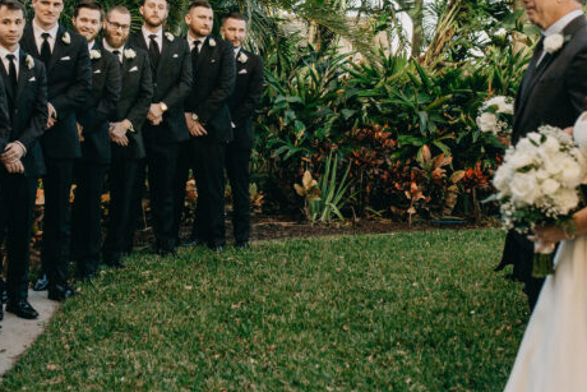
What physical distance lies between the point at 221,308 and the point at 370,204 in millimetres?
5210

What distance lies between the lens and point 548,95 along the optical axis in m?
5.62

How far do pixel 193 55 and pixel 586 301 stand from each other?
21.9 ft

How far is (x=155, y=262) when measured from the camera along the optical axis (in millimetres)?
9560

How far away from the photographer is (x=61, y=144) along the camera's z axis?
8042 millimetres

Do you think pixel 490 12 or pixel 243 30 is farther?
pixel 490 12

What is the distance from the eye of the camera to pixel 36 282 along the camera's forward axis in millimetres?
8707

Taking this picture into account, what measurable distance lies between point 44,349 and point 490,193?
7.42 metres

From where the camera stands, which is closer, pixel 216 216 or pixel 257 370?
pixel 257 370

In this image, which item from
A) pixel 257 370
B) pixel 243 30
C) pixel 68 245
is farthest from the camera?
pixel 243 30

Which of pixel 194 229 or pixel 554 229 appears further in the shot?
pixel 194 229

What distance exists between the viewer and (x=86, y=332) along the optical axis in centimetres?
695

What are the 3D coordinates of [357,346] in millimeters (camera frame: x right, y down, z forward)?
(424, 993, 6813)

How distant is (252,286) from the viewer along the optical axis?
854cm

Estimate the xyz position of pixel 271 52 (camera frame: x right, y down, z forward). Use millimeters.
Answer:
(-296, -1885, 13233)

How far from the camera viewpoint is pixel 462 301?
8217mm

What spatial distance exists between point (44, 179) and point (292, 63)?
585 centimetres

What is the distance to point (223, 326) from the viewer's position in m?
7.25

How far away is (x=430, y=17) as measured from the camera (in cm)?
1476

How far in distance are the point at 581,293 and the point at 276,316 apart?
371 centimetres

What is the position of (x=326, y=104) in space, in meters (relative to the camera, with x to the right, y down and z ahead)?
(0.40, -1.15, 12.57)

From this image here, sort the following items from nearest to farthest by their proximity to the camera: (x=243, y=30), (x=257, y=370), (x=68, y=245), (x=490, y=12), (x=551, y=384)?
(x=551, y=384), (x=257, y=370), (x=68, y=245), (x=243, y=30), (x=490, y=12)

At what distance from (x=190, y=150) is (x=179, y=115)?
63cm
